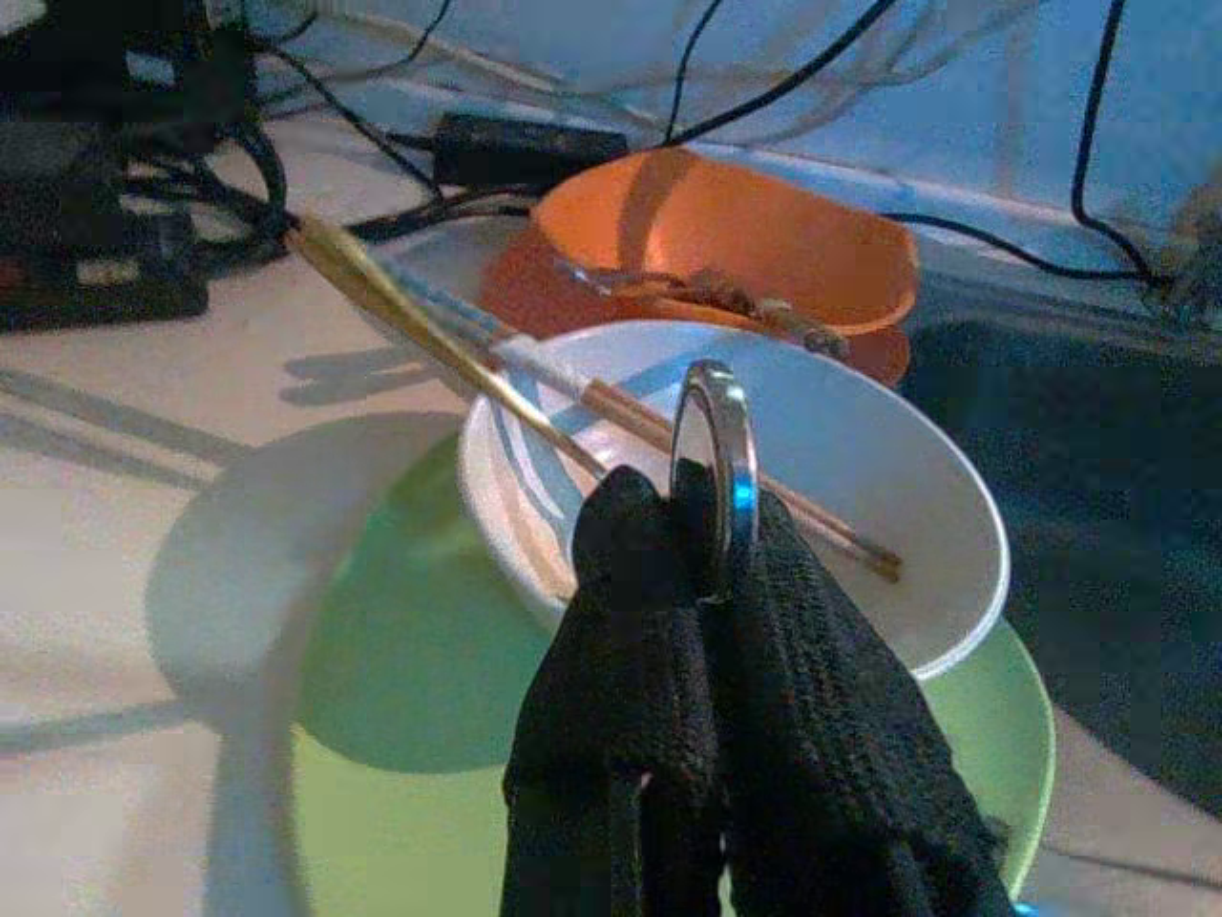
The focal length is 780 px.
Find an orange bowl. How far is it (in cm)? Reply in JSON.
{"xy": [676, 211], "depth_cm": 44.8}
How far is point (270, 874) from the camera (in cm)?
19.5
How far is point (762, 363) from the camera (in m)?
0.289
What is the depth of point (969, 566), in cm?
22.0
